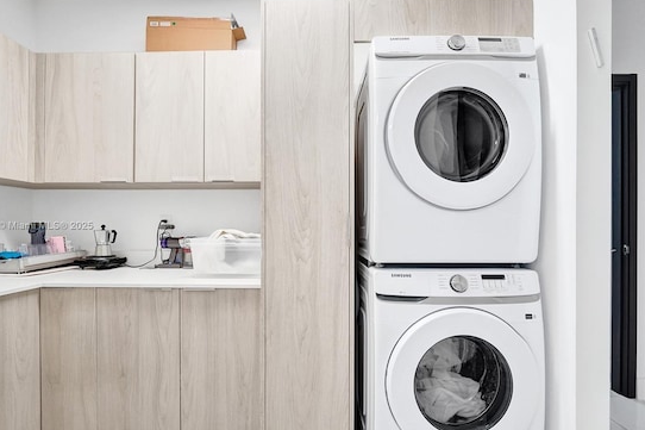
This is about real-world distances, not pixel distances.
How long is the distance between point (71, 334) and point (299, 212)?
122cm

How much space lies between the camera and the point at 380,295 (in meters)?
1.55

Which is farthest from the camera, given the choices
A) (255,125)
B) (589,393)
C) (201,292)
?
(255,125)

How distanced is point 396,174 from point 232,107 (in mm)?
1173

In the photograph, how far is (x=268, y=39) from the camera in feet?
5.64

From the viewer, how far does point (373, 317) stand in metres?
1.58

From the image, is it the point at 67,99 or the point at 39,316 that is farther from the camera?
the point at 67,99

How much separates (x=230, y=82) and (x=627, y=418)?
115 inches

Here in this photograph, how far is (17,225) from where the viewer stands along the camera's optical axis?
253cm

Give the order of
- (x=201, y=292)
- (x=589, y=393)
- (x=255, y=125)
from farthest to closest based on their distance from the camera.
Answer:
(x=255, y=125), (x=201, y=292), (x=589, y=393)

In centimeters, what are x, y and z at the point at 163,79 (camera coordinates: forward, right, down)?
(232, -88, -75)

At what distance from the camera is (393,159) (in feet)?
5.03

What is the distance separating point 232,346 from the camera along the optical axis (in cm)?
189

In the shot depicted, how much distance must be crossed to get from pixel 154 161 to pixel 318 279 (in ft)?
4.09

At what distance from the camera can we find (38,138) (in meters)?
2.32

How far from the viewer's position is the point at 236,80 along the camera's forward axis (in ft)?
7.62

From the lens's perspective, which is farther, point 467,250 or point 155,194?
point 155,194

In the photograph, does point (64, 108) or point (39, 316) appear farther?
point (64, 108)

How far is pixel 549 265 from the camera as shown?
160 cm

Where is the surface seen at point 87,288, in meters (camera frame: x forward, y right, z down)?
(1.91, -1.09, 0.34)

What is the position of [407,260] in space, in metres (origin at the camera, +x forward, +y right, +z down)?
(1.57, 0.32, 0.17)

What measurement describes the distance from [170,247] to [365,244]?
133 centimetres

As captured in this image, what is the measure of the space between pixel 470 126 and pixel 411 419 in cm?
112
